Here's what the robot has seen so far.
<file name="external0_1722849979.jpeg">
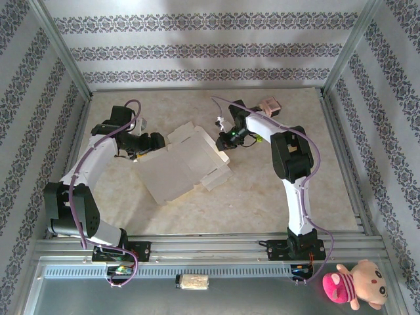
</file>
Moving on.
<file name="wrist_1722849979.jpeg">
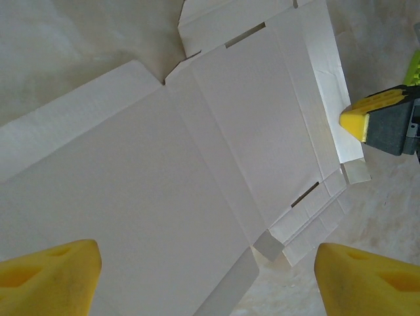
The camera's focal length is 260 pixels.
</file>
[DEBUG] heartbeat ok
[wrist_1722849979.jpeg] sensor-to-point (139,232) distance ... 224 mm.
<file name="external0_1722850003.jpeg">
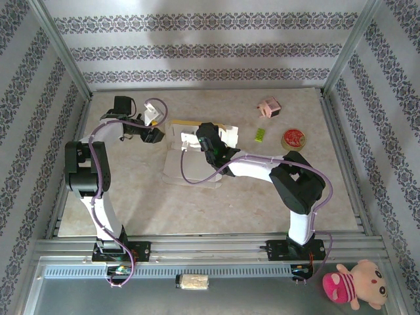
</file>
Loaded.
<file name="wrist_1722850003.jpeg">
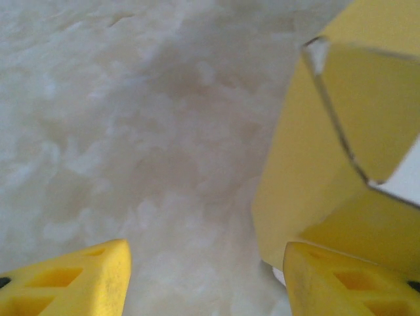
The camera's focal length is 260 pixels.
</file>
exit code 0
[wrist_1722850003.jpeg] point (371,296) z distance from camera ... 59 mm.
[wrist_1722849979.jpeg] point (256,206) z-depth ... 285 mm.
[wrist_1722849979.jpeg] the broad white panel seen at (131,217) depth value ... 219 mm.
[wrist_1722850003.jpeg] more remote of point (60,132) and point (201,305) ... Point (60,132).
